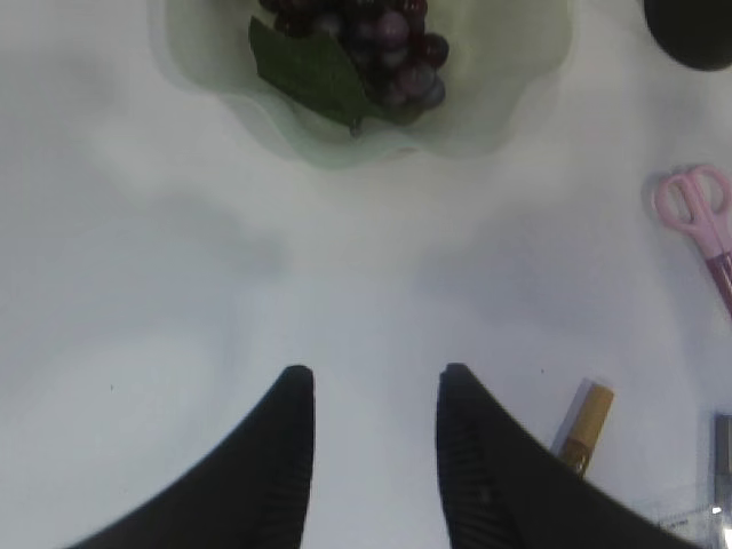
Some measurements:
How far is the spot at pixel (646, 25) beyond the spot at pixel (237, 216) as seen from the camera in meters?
0.069 meters
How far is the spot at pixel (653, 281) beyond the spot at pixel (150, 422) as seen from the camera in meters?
0.058 meters
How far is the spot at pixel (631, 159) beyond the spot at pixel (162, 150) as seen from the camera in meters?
0.047 meters
